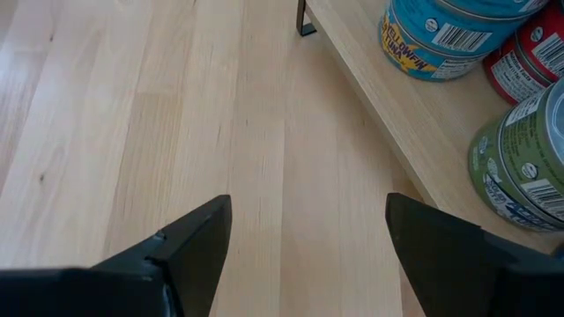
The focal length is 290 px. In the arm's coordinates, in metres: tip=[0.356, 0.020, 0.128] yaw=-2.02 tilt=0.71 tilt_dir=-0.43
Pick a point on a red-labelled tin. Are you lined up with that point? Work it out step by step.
Red-labelled tin: at (517, 80)
Spot straight below the gripper: (297, 238)
Gap right in the picture ≈ 0.155 m
Gap up in the picture ≈ 0.102 m
Picture right, in the arm's axes = (cos(yaw), sin(yaw)) = (cos(-2.02), sin(-2.02)) = (-0.434, -0.901)
Picture up, in the arm's axes = (-sin(yaw), cos(yaw)) = (0.901, -0.434)
Move = gap right × picture right + gap up × picture up = 0.155 × (-0.434, -0.901) + 0.102 × (0.901, -0.434) = (0.025, -0.184) m
Target = tip + move = (0.356, 0.020) + (0.025, -0.184) = (0.381, -0.164) m
Distance to move = √(0.025² + (-0.184)²) = 0.186 m
Lined up (within 0.02 m)? 0.186 ≥ 0.02, so no
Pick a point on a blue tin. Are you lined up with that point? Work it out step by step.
Blue tin: at (464, 34)
Spot straight below the gripper: (297, 238)
Gap right in the picture ≈ 0.100 m
Gap up in the picture ≈ 0.113 m
Picture right, in the arm's axes = (cos(yaw), sin(yaw)) = (cos(-2.02), sin(-2.02)) = (-0.434, -0.901)
Picture up, in the arm's axes = (-sin(yaw), cos(yaw)) = (0.901, -0.434)
Move = gap right × picture right + gap up × picture up = 0.100 × (-0.434, -0.901) + 0.113 × (0.901, -0.434) = (0.058, -0.139) m
Target = tip + move = (0.356, 0.020) + (0.058, -0.139) = (0.414, -0.119) m
Distance to move = √(0.058² + (-0.139)²) = 0.151 m
Lined up (within 0.02 m)? 0.151 ≥ 0.02, so no
